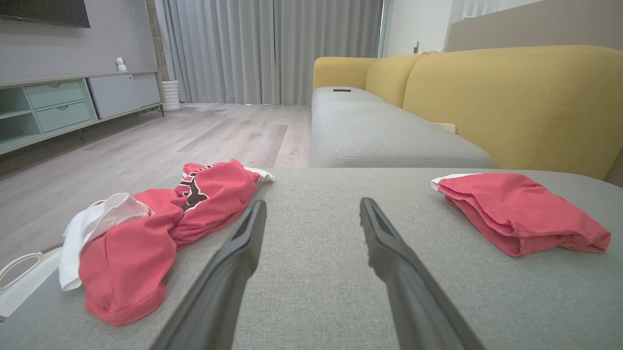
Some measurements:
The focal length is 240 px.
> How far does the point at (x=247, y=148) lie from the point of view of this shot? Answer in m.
1.81
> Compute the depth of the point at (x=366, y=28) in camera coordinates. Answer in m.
3.37
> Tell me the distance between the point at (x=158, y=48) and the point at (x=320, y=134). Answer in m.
3.03
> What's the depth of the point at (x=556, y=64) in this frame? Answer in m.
0.62
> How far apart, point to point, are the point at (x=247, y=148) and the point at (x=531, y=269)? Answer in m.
1.76
